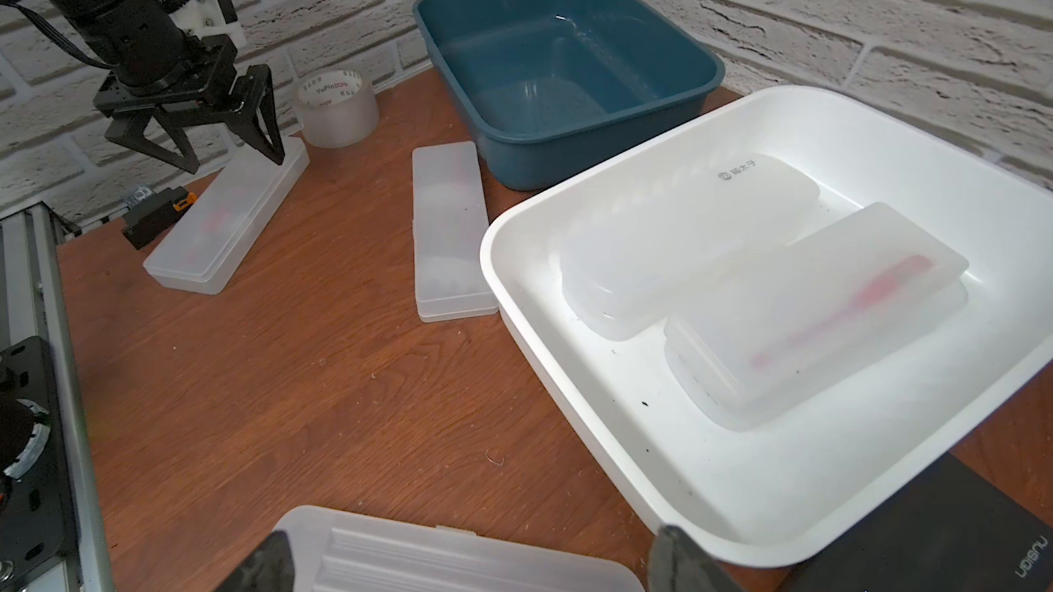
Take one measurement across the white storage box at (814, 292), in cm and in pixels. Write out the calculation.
True span: about 26.6 cm
Endpoints: (685, 124), (939, 455)
Span in the image = sqrt((939 - 685)^2 + (455 - 124)^2) = 417 px
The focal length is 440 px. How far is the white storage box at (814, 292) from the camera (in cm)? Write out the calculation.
Distance from the camera = focal length * true span / span in the image = 440 * 26.6 / 417 = 28.1 cm
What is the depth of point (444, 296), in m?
0.352
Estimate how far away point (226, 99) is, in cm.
36.2
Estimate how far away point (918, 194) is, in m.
0.336
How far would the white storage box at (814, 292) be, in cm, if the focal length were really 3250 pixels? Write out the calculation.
Distance from the camera = focal length * true span / span in the image = 3250 * 26.6 / 417 = 207.3 cm
